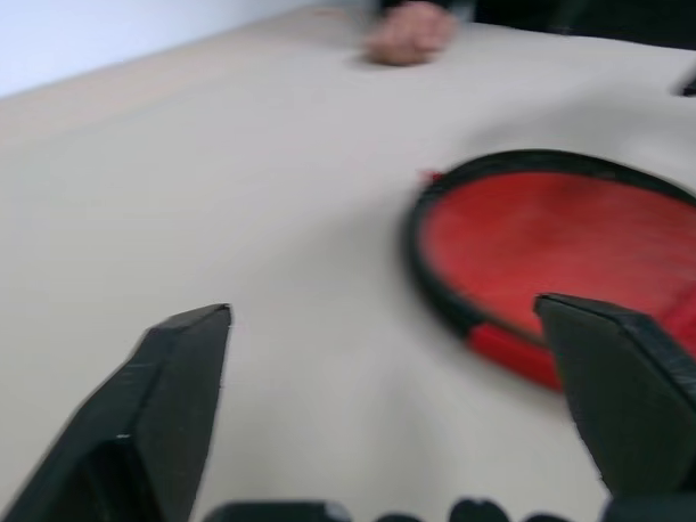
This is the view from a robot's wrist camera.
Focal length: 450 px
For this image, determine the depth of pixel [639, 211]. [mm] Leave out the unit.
256

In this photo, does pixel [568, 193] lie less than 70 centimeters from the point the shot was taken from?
yes

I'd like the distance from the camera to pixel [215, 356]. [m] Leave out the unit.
0.091

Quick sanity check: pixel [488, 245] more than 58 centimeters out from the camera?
no

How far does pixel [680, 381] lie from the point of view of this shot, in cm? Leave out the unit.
6.3

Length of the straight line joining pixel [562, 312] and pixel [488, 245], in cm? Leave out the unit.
14.4

